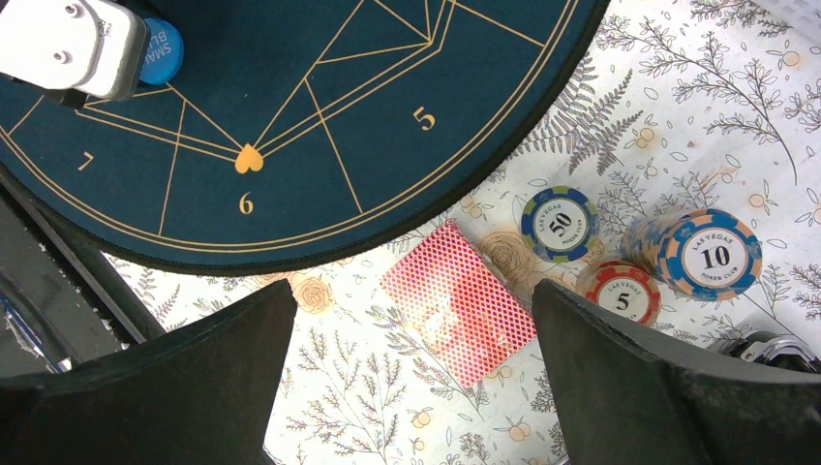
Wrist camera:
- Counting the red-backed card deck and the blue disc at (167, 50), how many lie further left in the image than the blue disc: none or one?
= none
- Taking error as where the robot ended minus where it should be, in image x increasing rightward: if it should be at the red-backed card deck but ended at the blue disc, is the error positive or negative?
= negative
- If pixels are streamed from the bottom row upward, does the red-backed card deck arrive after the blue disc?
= no
